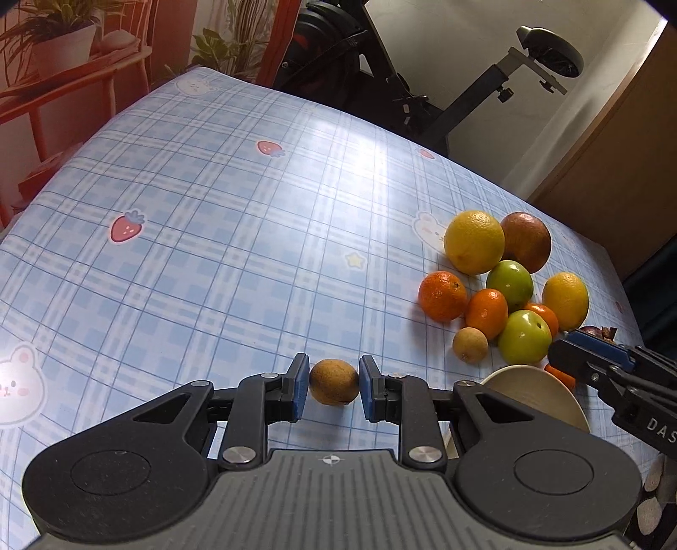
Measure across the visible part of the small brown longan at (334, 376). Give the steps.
True size ≈ 2.3 cm
Opposite edges: (334, 358), (334, 405)
Size in pixels = 405 − 358 = 47 px
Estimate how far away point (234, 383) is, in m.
0.17
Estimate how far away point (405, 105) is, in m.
0.73
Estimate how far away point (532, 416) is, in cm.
6.8
